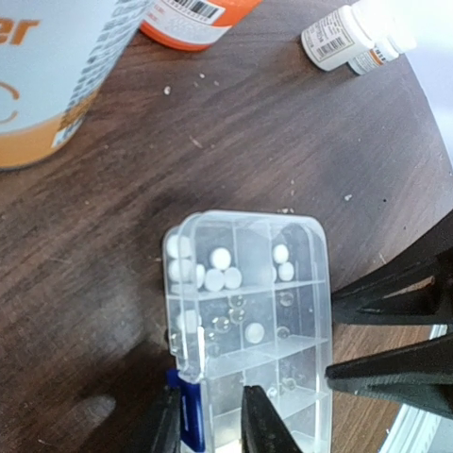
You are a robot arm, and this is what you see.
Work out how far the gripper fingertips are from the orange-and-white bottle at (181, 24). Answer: Approx. 0.137m
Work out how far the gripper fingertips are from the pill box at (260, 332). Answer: Approx. 0.039m
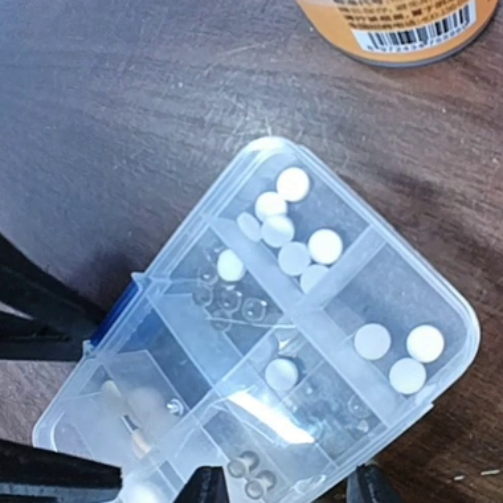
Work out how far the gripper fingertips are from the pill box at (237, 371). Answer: Approx. 0.031m
